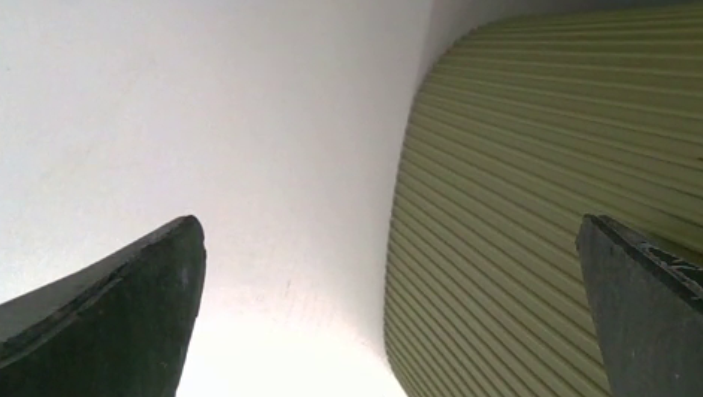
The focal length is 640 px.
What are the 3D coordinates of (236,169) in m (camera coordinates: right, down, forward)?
(-0.045, -0.012, 0.260)

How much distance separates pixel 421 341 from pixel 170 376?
0.14m

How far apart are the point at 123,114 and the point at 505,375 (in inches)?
6.34

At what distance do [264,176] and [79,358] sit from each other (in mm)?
172

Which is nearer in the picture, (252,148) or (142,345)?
(142,345)

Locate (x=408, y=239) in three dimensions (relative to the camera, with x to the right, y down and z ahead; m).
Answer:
(0.024, 0.017, 0.268)

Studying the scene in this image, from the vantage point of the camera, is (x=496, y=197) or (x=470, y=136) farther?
(x=470, y=136)

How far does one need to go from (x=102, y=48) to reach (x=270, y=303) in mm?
123

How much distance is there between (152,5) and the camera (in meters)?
0.23

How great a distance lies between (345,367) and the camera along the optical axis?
0.30m

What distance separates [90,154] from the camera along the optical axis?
0.24 meters

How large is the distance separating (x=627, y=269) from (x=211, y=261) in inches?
7.28

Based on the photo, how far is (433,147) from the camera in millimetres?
255

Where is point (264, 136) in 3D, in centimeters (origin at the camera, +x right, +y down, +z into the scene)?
(-3.4, -2.5, 26.0)

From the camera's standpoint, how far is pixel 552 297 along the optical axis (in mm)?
177

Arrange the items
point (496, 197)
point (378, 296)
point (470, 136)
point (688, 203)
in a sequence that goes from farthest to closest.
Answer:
point (378, 296), point (470, 136), point (496, 197), point (688, 203)

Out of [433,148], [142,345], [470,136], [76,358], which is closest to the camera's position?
[76,358]

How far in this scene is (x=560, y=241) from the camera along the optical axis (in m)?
0.18

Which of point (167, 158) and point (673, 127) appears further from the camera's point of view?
point (167, 158)

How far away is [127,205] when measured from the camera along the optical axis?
0.25 metres

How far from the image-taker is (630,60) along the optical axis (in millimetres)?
175

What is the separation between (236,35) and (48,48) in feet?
0.21

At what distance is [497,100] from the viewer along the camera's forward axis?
0.22 m
